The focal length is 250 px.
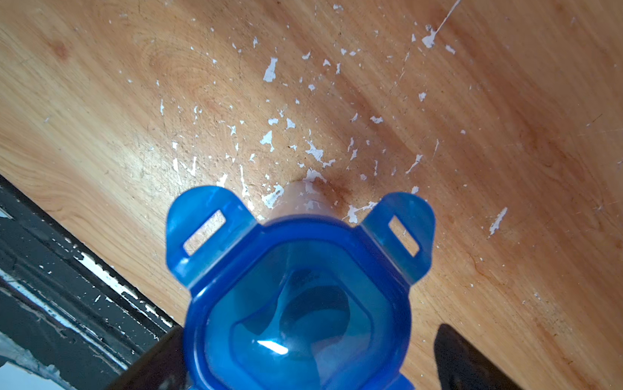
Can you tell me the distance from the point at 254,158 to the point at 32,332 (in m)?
0.271

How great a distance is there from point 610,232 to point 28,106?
0.558m

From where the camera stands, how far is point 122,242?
9.37 inches

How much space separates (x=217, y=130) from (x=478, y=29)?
0.243 m

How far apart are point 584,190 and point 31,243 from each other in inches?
20.89

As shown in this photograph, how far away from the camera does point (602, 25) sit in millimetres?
224

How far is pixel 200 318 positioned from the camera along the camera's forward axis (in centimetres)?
8.5

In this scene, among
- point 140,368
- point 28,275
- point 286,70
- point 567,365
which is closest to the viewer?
point 140,368

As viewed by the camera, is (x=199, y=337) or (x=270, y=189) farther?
(x=270, y=189)

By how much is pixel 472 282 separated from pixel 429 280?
4.6 cm

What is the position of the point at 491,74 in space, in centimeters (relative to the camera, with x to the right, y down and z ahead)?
(16.2, -10.1, 22.6)

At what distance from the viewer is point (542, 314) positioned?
0.270 meters

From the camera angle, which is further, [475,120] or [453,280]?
[453,280]

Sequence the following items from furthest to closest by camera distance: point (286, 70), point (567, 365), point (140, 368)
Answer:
point (567, 365), point (286, 70), point (140, 368)

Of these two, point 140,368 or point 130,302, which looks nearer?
point 140,368

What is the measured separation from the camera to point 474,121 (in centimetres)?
23.2

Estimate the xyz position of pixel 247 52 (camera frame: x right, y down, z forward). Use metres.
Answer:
(-0.055, -0.113, 0.216)

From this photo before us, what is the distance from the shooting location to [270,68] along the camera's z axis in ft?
0.717

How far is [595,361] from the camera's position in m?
0.282

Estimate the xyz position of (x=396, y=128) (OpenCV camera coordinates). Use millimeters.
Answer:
(77, -57, 231)

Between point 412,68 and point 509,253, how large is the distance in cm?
19.7

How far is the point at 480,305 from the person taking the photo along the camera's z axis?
26.4 cm

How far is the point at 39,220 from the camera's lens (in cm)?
23.3
